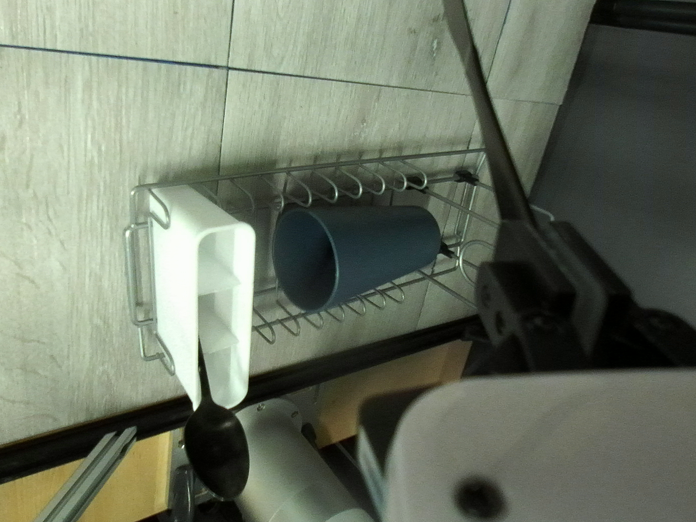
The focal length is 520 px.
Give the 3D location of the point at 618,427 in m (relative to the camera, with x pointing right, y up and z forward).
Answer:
(0.039, -0.024, 0.077)

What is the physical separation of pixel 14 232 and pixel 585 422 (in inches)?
14.96

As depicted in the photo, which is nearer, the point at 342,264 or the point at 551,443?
the point at 551,443

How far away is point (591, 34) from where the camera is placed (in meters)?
0.656

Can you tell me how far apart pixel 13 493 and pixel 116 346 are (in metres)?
0.157

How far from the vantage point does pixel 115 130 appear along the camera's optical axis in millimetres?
360

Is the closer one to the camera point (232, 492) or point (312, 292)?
point (232, 492)

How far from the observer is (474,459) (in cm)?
7.4

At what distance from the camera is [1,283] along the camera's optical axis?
358mm

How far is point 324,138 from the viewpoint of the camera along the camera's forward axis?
1.548ft

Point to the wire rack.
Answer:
(374,174)

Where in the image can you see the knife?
(482, 108)

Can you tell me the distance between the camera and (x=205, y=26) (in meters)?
0.367

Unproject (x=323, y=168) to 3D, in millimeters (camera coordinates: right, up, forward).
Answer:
(-23, 86, 486)

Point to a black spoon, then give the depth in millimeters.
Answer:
[216, 442], 343 millimeters

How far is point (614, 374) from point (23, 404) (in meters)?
0.452

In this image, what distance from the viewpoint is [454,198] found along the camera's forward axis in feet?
2.041

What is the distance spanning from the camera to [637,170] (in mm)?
654

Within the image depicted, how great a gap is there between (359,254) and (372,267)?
0.071 feet

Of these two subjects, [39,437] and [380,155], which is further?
[380,155]

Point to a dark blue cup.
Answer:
(351, 253)

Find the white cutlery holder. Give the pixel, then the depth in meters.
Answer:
[207, 289], 0.349 meters
